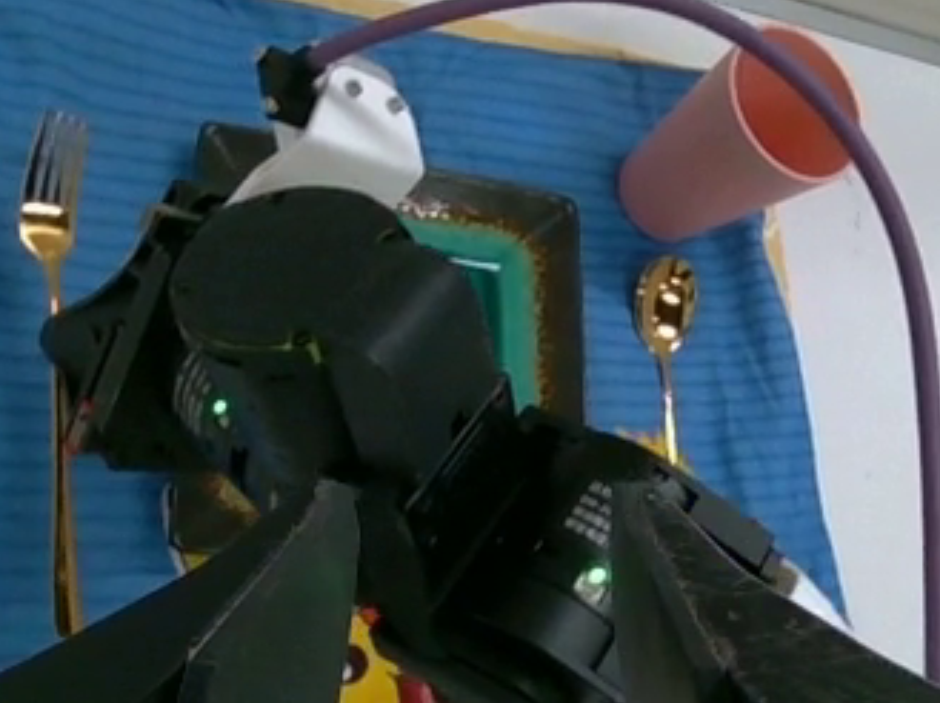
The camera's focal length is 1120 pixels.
How far in front of the tool tip does the pink cup sit along the gripper's axis, ignoring sideways offset in cm? Digits only. 35.6
How far left or right of the fingertips is the pink cup in cm? 11.8 right
